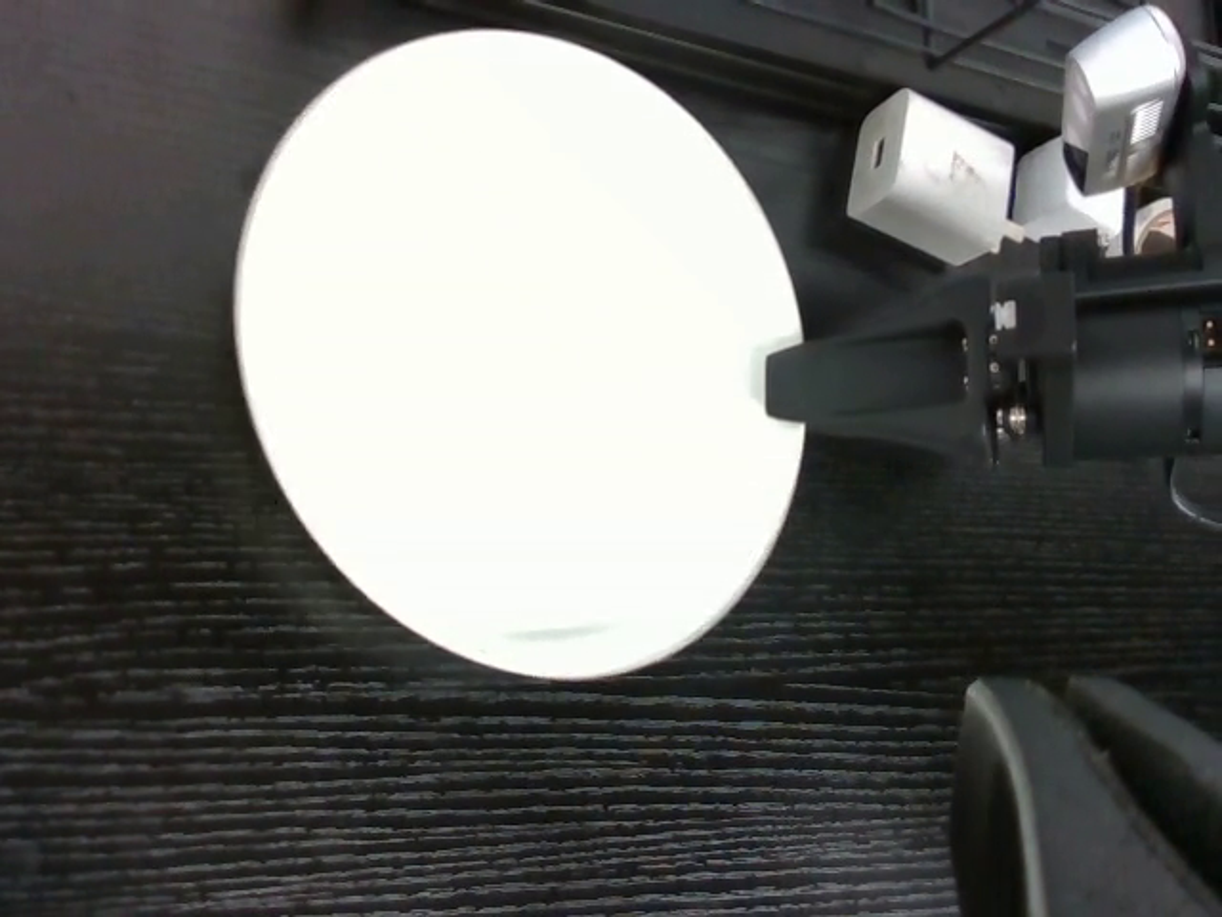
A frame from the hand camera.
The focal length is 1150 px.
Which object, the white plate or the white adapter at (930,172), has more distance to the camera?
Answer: the white adapter
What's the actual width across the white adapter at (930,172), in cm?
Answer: about 6.5 centimeters
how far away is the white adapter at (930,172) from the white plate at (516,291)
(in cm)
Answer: about 17.7 centimeters
